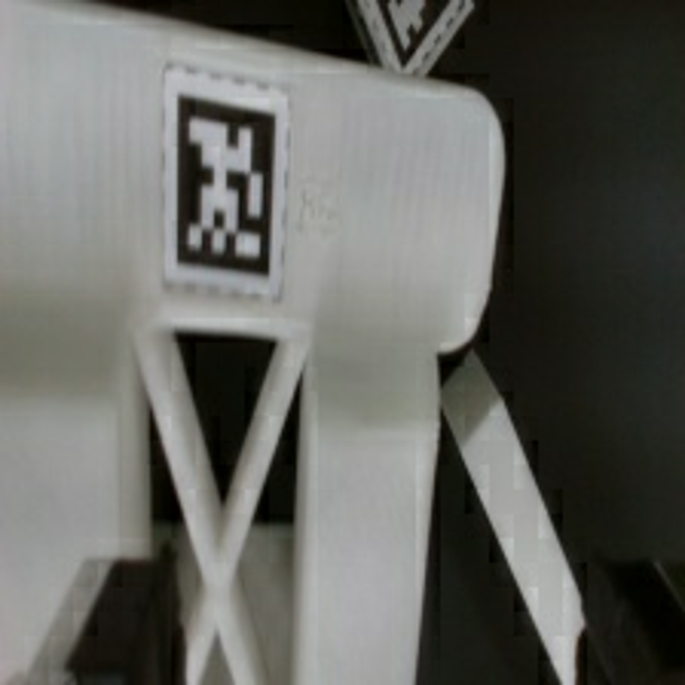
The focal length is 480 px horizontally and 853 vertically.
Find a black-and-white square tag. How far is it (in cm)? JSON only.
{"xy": [224, 139], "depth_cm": 10.4}
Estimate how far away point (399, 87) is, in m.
0.105
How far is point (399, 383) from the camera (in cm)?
12.6
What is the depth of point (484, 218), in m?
0.114
